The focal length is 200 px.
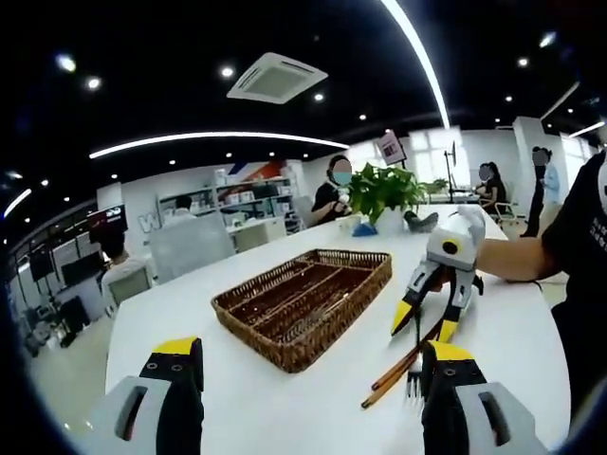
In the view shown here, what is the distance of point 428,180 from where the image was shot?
13.553 feet

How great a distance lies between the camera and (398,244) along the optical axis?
2.231ft

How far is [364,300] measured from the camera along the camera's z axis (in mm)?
339

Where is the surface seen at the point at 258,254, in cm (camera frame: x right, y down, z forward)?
(-26.3, 4.2, 91.6)

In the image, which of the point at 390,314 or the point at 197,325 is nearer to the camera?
the point at 390,314

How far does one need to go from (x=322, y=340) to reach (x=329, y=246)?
0.584 meters

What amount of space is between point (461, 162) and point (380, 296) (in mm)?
5136

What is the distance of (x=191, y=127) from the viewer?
253.6cm

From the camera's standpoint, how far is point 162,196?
3.774 meters

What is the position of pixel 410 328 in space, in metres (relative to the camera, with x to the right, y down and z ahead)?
(0.146, 0.126, 0.262)

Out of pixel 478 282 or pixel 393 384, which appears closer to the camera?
pixel 393 384

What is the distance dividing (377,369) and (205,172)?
222.76 inches

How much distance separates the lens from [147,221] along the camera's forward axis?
3.514 meters

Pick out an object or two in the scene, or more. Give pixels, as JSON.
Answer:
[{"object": "white table", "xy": [285, 418]}]

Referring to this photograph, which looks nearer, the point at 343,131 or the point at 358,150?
the point at 343,131

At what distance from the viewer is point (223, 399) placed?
0.177 m

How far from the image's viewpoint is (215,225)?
0.997m

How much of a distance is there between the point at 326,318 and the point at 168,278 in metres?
0.888
